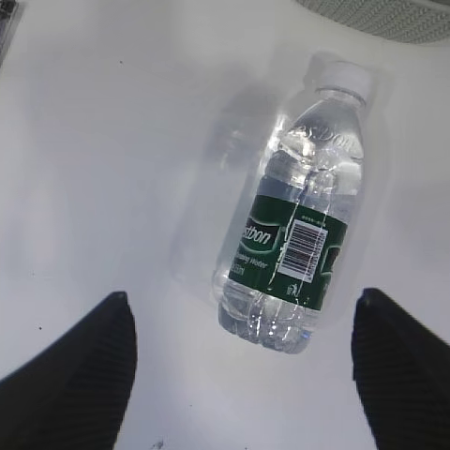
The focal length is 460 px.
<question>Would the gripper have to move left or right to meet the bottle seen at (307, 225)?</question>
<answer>right</answer>
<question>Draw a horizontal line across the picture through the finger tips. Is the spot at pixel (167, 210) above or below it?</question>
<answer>above</answer>
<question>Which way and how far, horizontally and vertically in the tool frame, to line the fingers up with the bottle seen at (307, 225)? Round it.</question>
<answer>0.04 metres to the right and 0.04 metres down</answer>
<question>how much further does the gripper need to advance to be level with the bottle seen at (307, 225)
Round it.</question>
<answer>0.13 metres</answer>
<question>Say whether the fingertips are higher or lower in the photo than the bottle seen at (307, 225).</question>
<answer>lower</answer>
